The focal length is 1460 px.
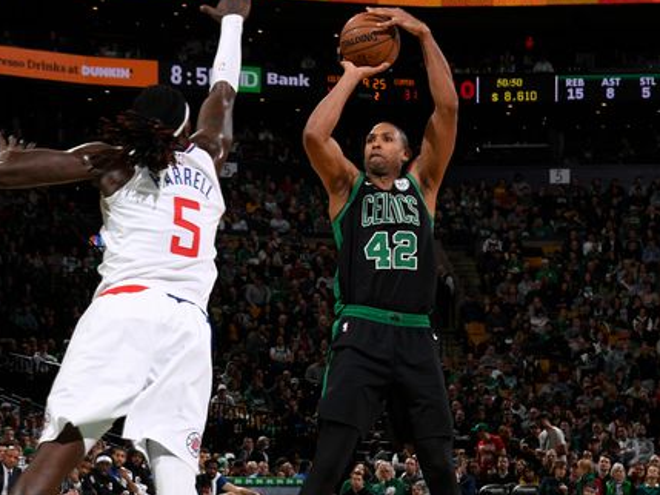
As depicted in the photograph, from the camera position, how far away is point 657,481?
21.2m

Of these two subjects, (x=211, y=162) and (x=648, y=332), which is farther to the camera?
(x=648, y=332)

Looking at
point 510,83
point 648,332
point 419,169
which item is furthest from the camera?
point 510,83

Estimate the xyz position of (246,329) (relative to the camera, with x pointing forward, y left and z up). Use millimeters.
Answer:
(31142, 1766, -1751)

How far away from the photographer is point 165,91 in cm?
576

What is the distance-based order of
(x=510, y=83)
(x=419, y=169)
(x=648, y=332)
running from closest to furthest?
(x=419, y=169) → (x=648, y=332) → (x=510, y=83)

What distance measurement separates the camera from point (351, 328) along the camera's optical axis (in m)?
6.81

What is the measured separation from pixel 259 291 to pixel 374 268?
25478 millimetres

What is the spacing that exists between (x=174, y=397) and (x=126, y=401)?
0.62ft

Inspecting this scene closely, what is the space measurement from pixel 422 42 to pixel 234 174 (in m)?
31.9

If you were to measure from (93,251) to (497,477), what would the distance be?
13662mm

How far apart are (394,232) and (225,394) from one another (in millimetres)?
20920

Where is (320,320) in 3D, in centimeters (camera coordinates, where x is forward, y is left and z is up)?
(3143, 20, -157)

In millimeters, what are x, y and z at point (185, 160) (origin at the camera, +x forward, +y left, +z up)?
(5835, 575, 346)

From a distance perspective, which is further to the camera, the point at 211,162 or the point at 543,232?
the point at 543,232

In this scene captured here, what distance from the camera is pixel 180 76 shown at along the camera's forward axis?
3700 cm

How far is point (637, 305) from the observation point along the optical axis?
3202 cm

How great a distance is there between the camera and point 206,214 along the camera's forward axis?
19.0ft

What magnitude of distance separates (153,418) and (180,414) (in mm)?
117

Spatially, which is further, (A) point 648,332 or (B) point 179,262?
(A) point 648,332

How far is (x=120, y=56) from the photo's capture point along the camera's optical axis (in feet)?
123

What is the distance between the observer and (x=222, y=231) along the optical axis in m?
35.7

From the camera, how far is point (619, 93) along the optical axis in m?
37.8
